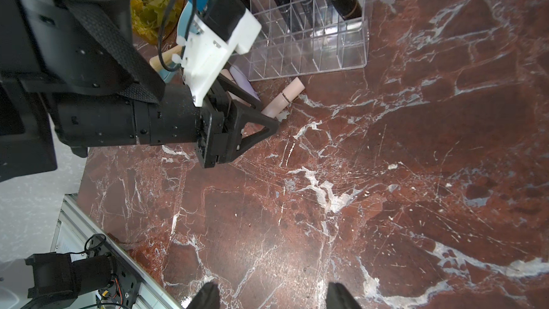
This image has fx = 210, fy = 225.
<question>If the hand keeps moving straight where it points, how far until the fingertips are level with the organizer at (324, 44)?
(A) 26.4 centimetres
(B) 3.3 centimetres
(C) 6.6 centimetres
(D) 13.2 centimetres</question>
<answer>(A) 26.4 centimetres</answer>
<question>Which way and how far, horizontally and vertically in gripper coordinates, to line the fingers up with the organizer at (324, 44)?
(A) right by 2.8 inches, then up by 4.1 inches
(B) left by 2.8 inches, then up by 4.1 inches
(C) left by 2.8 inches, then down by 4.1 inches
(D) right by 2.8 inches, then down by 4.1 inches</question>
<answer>(A) right by 2.8 inches, then up by 4.1 inches</answer>
